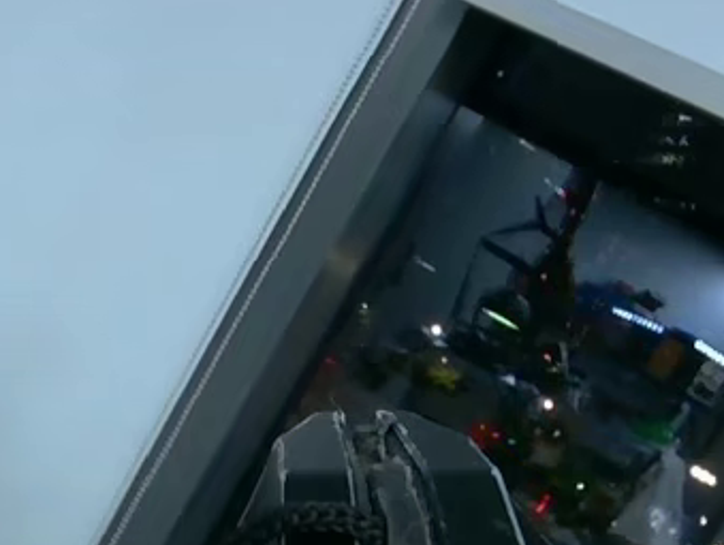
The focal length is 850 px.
Can you see whether pixel (400, 496) or pixel (105, 392) is farther from the camera?
A. pixel (400, 496) B. pixel (105, 392)
B. pixel (105, 392)
How far does pixel (206, 114) lie from the point of view of this shot?
A. 683 mm B. 1329 mm
A. 683 mm
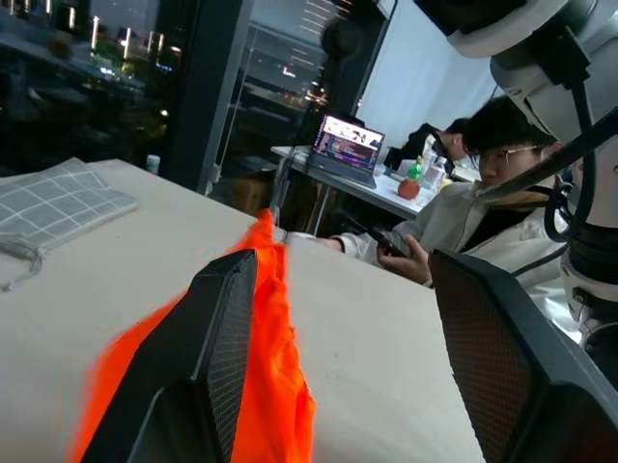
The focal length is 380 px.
Can you see whether pixel (414, 230) or pixel (478, 31) is farther from the camera?
A. pixel (414, 230) B. pixel (478, 31)
A. pixel (414, 230)
How far does pixel (9, 233) lie from the point of view of this shot?
A. 906 mm B. 416 mm C. 1973 mm
B. 416 mm
